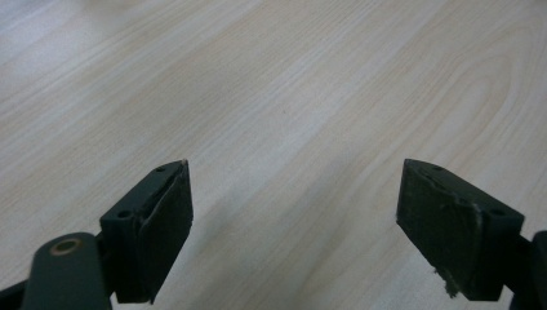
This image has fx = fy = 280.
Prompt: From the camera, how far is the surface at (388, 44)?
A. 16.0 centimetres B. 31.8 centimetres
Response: A.

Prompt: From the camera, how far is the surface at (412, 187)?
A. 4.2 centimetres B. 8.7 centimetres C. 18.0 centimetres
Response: B.

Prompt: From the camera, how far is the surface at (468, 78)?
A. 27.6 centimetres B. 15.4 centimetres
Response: B.

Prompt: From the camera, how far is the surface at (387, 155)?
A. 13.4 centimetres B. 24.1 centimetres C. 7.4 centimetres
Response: A.

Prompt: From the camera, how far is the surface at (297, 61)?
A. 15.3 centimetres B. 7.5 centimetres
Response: A.

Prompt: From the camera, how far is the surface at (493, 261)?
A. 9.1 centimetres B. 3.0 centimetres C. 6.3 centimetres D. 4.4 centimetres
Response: C.

